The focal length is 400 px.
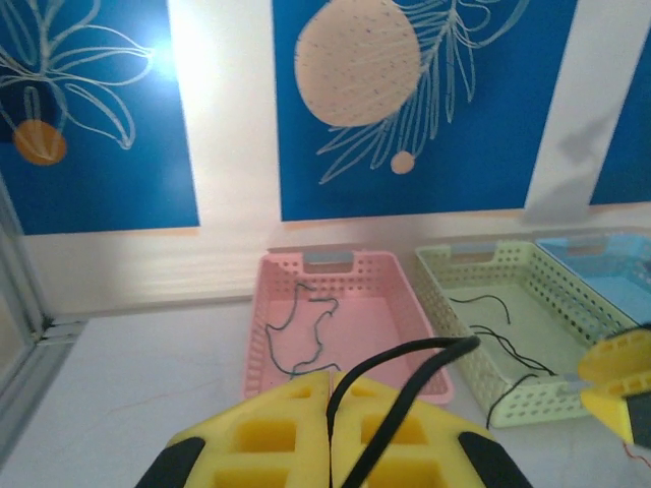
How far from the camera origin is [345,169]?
601 millimetres

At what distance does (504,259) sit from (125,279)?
61.9cm

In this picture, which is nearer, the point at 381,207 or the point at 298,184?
the point at 298,184

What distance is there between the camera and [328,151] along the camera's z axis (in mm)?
585

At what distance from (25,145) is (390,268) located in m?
0.531

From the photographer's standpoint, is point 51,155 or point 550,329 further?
point 550,329

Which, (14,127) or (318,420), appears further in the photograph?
(14,127)

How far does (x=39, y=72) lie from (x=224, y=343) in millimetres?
414

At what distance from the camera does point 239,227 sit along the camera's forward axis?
2.031 feet

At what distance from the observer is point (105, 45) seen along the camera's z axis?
0.480m

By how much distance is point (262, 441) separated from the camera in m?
0.074

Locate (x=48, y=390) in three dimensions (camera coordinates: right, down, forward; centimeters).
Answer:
(-35.1, 18.6, 49.9)

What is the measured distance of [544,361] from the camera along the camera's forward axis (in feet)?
1.747

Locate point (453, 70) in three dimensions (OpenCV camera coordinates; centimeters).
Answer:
(17.8, -24.2, 55.7)

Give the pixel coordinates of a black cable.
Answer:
(414, 377)

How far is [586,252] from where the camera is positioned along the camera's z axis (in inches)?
26.97

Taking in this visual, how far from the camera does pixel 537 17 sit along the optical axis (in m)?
0.541

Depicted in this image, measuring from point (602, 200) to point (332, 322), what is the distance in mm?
528
